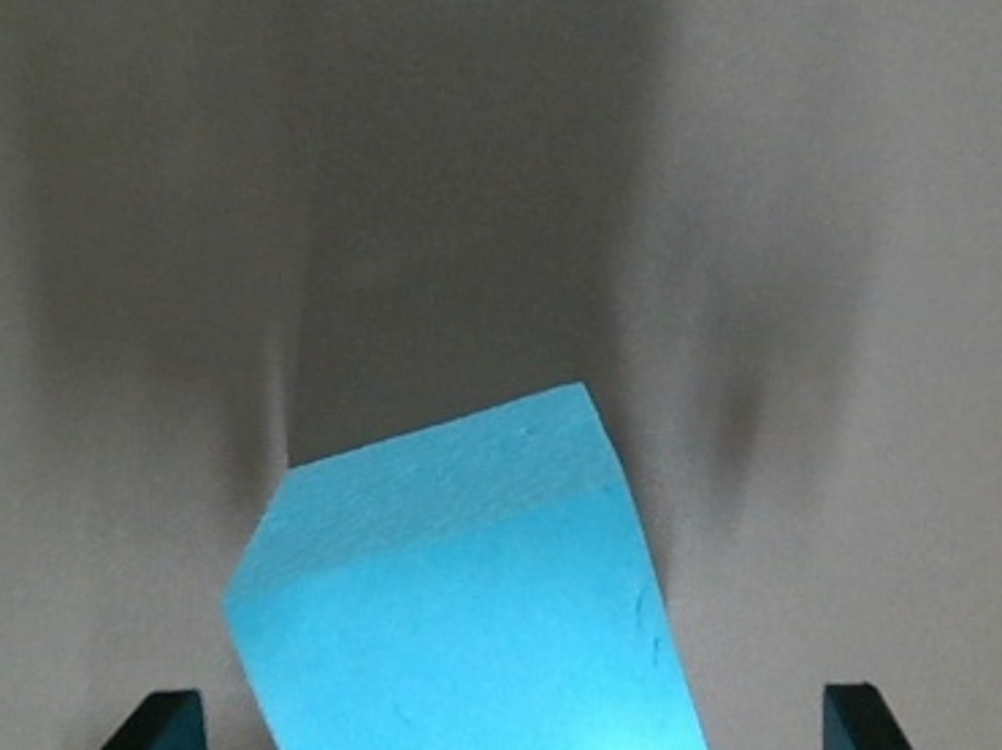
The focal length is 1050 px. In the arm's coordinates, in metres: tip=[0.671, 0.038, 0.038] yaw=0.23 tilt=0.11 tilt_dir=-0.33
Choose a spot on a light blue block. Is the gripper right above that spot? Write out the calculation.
Light blue block: pixel (477, 689)
Spot straight below the gripper: (516, 702)
Error right in the picture ≈ -0.006 m
Error up in the picture ≈ 0.011 m
Picture right, in the arm's axes = (cos(yaw), sin(yaw)) = (cos(0.23), sin(0.23)) = (0.974, 0.228)
Picture up, in the arm's axes = (-sin(yaw), cos(yaw)) = (-0.228, 0.974)
Move = error right × picture right + error up × picture up = -0.006 × (0.974, 0.228) + 0.011 × (-0.228, 0.974) = (-0.008, 0.009) m
Target = tip + move = (0.671, 0.038) + (-0.008, 0.009) = (0.663, 0.047) m
Distance to move = √((-0.008)² + 0.009²) = 0.012 m
Lined up (within 0.02 m)? 0.012 < 0.02, so yes
